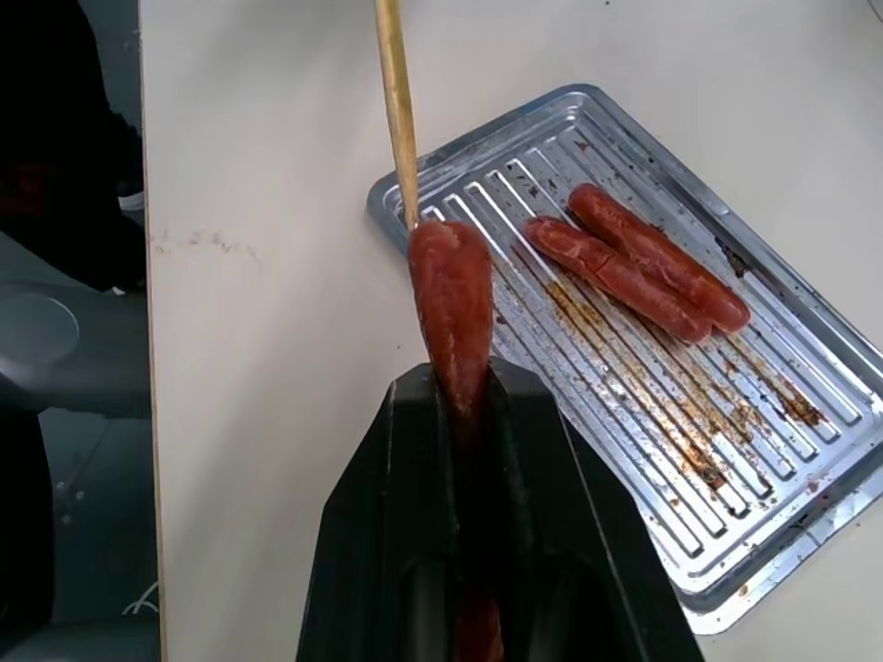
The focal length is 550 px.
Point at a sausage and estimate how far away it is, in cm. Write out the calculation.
Pixel: (599, 213)
Edge pixels: (572, 191), (746, 323)
Size in the image = sqrt((746 - 572)^2 + (323 - 191)^2) = 218 px
Actual size ≈ 9.3 cm
Distance = focal length * actual size / size in the image = 550 * 9.3 / 218 = 23.5 cm
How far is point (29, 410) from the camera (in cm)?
39.1
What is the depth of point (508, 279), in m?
0.246
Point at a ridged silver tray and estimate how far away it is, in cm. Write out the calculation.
Pixel: (742, 437)
Edge pixels: (514, 111), (823, 543)
Size in the image = sqrt((823 - 514)^2 + (543 - 111)^2) = 531 px
Actual size ≈ 23.0 cm
Distance = focal length * actual size / size in the image = 550 * 23.0 / 531 = 23.8 cm
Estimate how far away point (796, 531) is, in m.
0.208
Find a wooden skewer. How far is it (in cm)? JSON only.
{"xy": [396, 90], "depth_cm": 11.3}
